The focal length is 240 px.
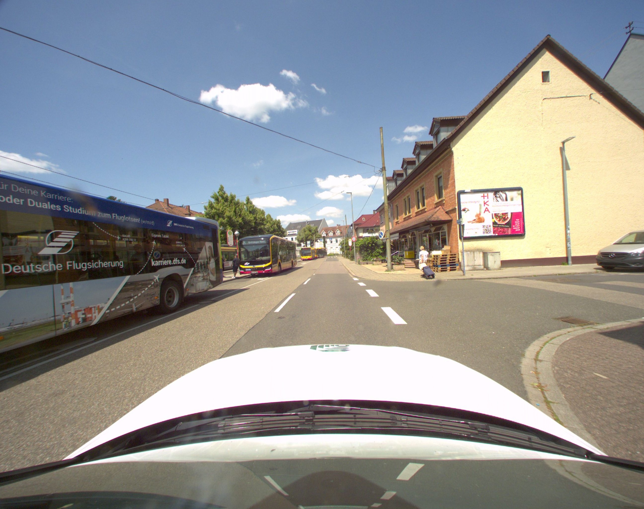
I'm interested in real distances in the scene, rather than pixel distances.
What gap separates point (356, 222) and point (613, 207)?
169 feet

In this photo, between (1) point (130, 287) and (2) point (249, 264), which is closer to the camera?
(1) point (130, 287)

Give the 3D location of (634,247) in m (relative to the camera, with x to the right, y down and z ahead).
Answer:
(13.71, -0.25, 10.73)

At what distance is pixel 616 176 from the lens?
14121mm

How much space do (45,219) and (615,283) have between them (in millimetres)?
15736

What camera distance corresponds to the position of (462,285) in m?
9.44

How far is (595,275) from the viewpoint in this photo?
1022 cm

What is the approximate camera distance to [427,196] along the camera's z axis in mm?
18225

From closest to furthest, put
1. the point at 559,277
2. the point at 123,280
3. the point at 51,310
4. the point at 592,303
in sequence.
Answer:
1. the point at 51,310
2. the point at 123,280
3. the point at 592,303
4. the point at 559,277

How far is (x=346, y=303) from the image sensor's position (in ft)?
23.4

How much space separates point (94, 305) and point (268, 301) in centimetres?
423

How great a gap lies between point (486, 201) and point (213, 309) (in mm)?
15159

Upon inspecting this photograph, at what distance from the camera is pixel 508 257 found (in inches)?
556

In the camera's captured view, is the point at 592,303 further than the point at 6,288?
Yes

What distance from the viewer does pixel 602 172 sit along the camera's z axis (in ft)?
46.3

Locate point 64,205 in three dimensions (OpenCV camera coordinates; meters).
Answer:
(-4.70, -0.84, 4.32)

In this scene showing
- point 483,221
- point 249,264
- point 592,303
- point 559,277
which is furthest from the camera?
point 249,264

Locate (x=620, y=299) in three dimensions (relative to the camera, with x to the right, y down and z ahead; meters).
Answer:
(7.52, 1.17, 6.16)

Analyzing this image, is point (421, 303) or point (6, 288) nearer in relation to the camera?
point (6, 288)

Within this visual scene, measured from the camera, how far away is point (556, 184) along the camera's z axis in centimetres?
1412

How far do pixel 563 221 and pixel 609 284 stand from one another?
8.05m

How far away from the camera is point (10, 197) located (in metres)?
3.60

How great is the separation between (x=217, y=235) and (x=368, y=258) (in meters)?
20.6
